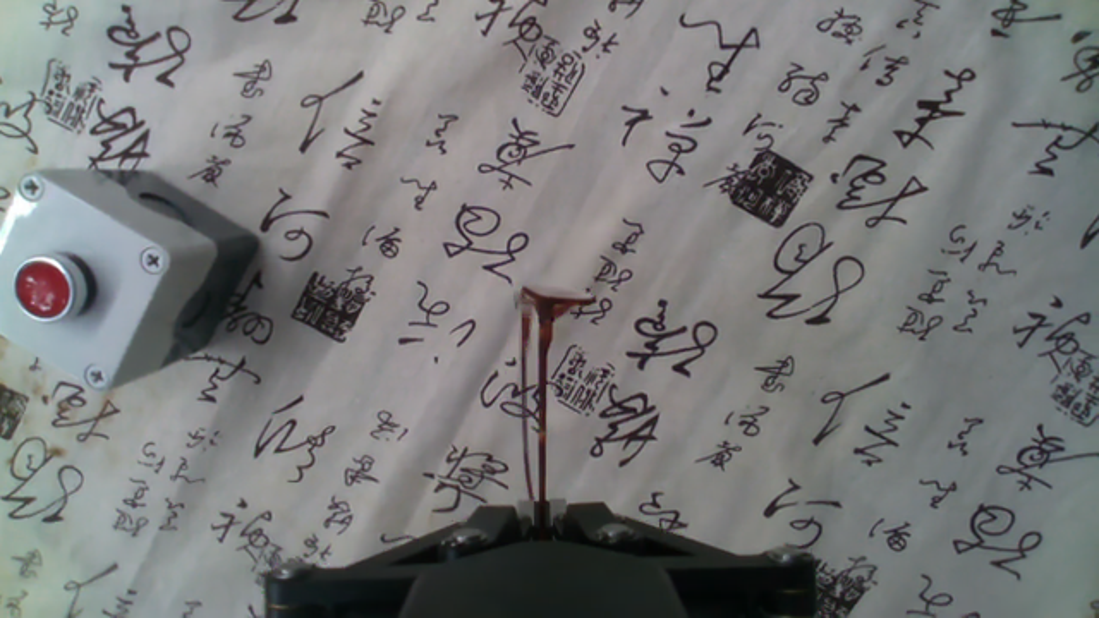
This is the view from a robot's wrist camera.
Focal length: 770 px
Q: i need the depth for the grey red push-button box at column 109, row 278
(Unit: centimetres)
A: 32.4 cm
